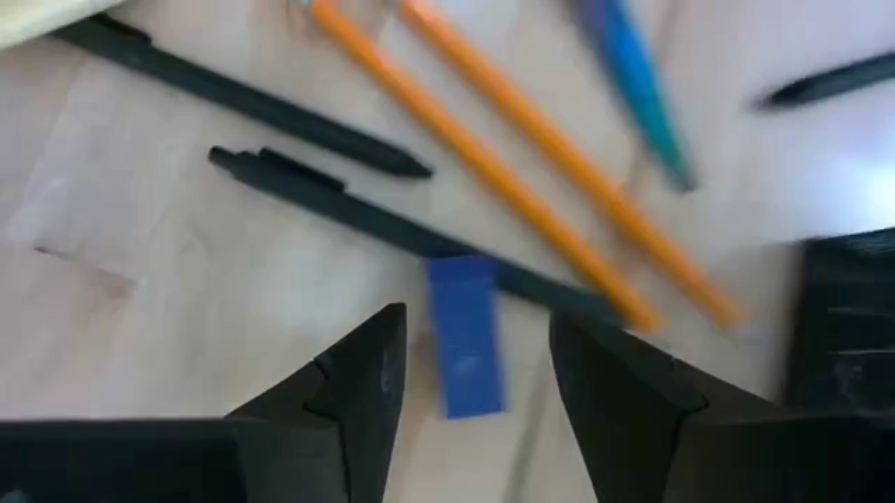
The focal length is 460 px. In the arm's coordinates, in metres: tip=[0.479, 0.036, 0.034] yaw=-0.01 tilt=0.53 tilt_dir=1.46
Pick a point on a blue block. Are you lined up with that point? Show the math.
Blue block: at (462, 277)
Spot straight below the gripper: (476, 328)
Gap right in the image ≈ -0.005 m
Gap up in the image ≈ 0.015 m
Image right, in the arm's axes = (cos(yaw), sin(yaw)) = (cos(-0.01), sin(-0.01)) = (1.000, -0.010)
Image up, in the arm's axes = (-sin(yaw), cos(yaw)) = (0.010, 1.000)
Move = gap right × image right + gap up × image up = -0.005 × (1.000, -0.010) + 0.015 × (0.010, 1.000) = (-0.005, 0.015) m
Goal = tip + move = (0.479, 0.036) + (-0.005, 0.015) = (0.474, 0.051) m
Length of the move = √((-0.005)² + 0.015²) = 0.016 m
Lined up (within 0.02 m)? 0.016 < 0.02, so yes
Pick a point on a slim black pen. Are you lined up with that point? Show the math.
Slim black pen: at (109, 39)
Spot straight below the gripper: (476, 328)
Gap right in the image ≈ -0.117 m
Gap up in the image ≈ 0.089 m
Image right, in the arm's axes = (cos(yaw), sin(yaw)) = (cos(-0.01), sin(-0.01)) = (1.000, -0.010)
Image up, in the arm's axes = (-sin(yaw), cos(yaw)) = (0.010, 1.000)
Move = gap right × image right + gap up × image up = -0.117 × (1.000, -0.010) + 0.089 × (0.010, 1.000) = (-0.116, 0.090) m
Goal = tip + move = (0.479, 0.036) + (-0.116, 0.090) = (0.363, 0.126) m
Length of the move = √((-0.116)² + 0.090²) = 0.147 m
Lined up (within 0.02 m)? 0.147 ≥ 0.02, so no
